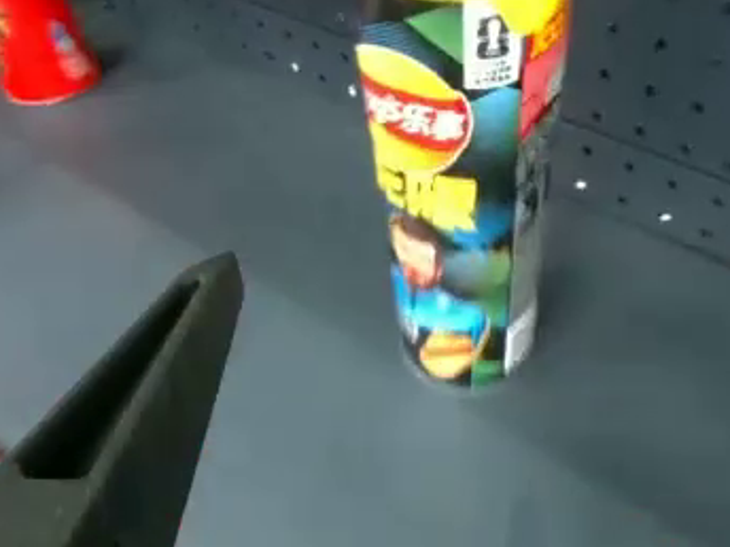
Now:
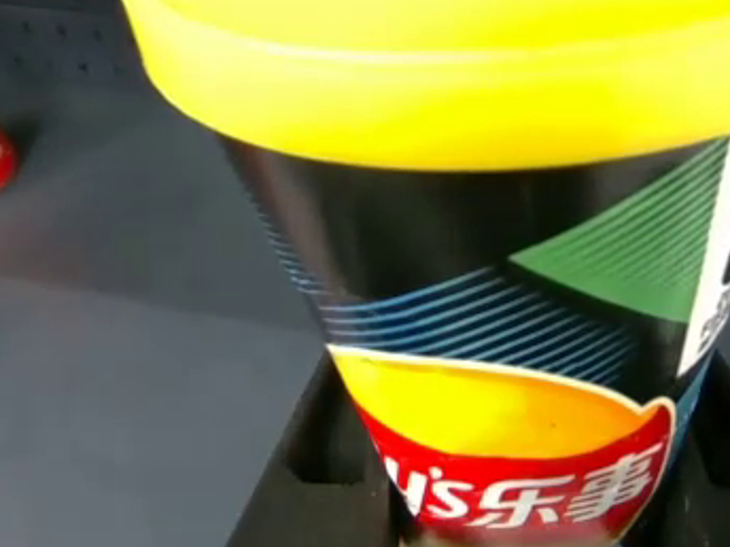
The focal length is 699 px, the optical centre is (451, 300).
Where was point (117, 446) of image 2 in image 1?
[63, 296]
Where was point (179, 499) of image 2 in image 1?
[83, 344]
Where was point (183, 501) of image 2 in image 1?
[86, 346]
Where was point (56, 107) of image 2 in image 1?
[144, 43]
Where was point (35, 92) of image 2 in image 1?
[135, 28]
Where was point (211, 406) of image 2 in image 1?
[137, 289]
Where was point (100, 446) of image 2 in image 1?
[52, 293]
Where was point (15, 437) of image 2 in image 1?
[2, 270]
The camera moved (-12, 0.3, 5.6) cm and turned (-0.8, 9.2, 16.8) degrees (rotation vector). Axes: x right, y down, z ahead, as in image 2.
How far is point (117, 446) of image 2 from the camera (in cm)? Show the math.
Same point in image 1: (63, 296)
Lens distortion: small
With the camera's turn undone = (63, 296) rotated by (0.8, -9.2, -16.8) degrees = (-81, 428)
Shift in x = -81 - 117 = -198 px
Pixels from centre = -81 - 451 = -532 px
Depth = (focal length * move right - pixels from centre * move ahead) / shift = (699 * (-12) - (-532) * 5.6) / (-198) = (-8388 - (-2979.2)) / (-198) = -5408.8 / (-198) = 27.3 cm
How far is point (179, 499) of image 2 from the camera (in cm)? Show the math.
Same point in image 1: (83, 344)
Lens distortion: small
With the camera's turn undone = (83, 344) rotated by (0.8, -9.2, -16.8) degrees = (-41, 471)
Shift in x = -41 - 179 = -220 px
Pixels from centre = -41 - 451 = -492 px
Depth = (focal length * move right - pixels from centre * move ahead) / shift = (699 * (-12) - (-492) * 5.6) / (-220) = (-8388 - (-2755.2)) / (-220) = -5632.8 / (-220) = 25.6 cm
